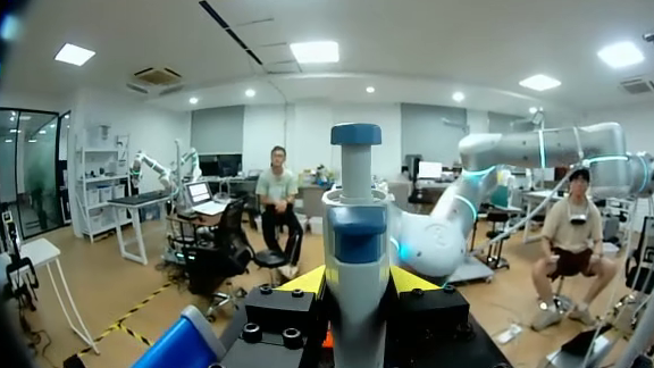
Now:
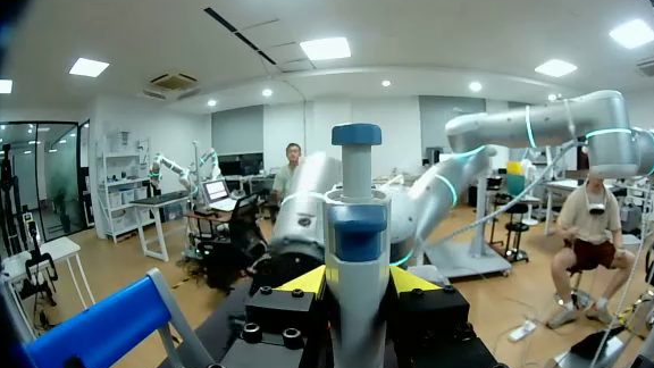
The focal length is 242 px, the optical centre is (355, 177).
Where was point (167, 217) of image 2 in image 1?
[144, 217]
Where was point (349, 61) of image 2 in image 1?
[335, 66]
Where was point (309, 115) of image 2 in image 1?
[290, 117]
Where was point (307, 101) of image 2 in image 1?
[288, 104]
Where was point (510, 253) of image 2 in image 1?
[491, 260]
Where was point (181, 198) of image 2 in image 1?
[161, 198]
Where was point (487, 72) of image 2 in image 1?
[473, 83]
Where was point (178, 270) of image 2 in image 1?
[158, 275]
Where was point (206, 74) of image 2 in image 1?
[191, 70]
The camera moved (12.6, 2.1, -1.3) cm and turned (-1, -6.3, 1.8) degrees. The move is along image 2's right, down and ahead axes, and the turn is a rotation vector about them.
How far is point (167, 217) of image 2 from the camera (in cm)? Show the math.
In image 1: (144, 217)
Lens distortion: too large to triangulate
Estimated depth ≈ 391.7 cm
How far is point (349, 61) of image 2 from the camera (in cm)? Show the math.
In image 1: (335, 66)
Lens distortion: too large to triangulate
Estimated depth ≈ 348.4 cm
